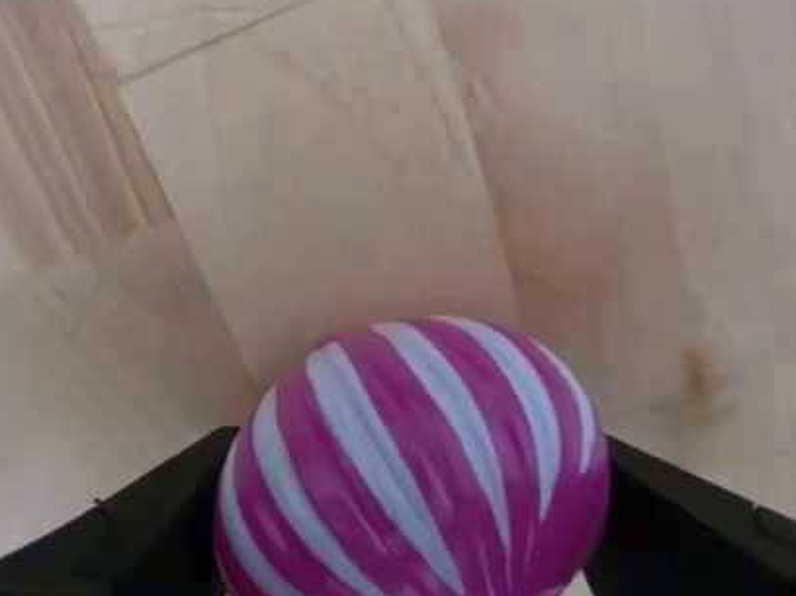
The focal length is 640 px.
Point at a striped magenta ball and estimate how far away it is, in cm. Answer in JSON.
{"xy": [413, 501], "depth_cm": 6.4}
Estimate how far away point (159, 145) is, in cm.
9.6
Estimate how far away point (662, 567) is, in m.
0.08
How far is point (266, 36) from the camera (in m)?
0.09
